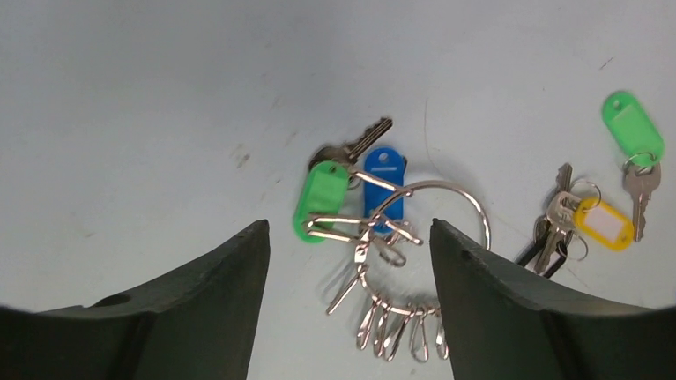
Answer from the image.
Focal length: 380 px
Input: Do we move right or left to line up with the green-tagged key at x=627, y=121?
Output: right
Input: how far in front of the tool tip is the green-tagged key at x=627, y=121, along the approach
Output: about 91 mm
Input: hand lined up w/ the blue-tagged key at x=385, y=161 to within 20 mm? Yes or no?
Output: no
Input: What's the straight-line gap from fingertip to the yellow-tagged key at x=601, y=220?
Output: about 177 mm
Input: gripper pushed 120 mm where it points... still short of the blue-tagged key at x=385, y=161? Yes or no?
Output: no
